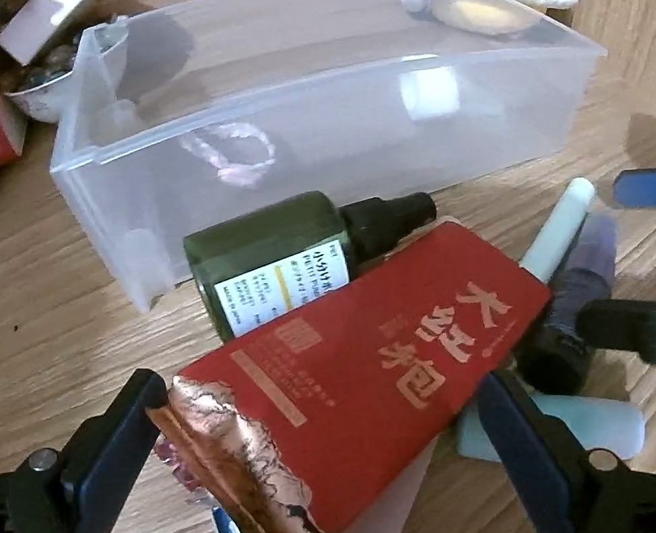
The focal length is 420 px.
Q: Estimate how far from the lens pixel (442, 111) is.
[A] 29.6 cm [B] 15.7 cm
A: B
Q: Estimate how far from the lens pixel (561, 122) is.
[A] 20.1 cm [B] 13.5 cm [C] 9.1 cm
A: A
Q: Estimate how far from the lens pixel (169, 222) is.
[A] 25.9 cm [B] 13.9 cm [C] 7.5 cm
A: B
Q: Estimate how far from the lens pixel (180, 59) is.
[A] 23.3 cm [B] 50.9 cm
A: A
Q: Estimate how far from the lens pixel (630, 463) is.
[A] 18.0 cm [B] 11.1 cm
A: B
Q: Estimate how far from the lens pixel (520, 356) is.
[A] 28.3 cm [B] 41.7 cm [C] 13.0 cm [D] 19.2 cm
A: C
